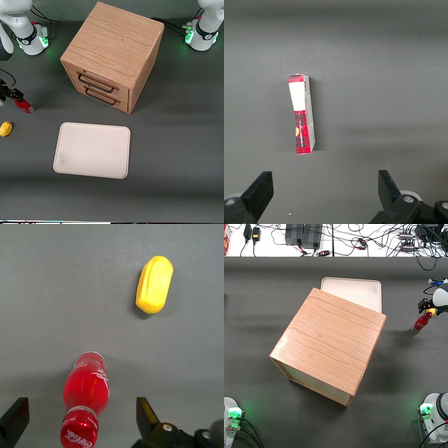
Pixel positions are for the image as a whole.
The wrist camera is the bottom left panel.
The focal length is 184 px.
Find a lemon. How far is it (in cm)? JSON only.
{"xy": [154, 284], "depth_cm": 24.8}
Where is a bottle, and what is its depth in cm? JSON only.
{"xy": [85, 401], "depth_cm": 15.8}
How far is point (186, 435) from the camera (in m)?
0.095
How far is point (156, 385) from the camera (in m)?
0.309
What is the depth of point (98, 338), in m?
0.302
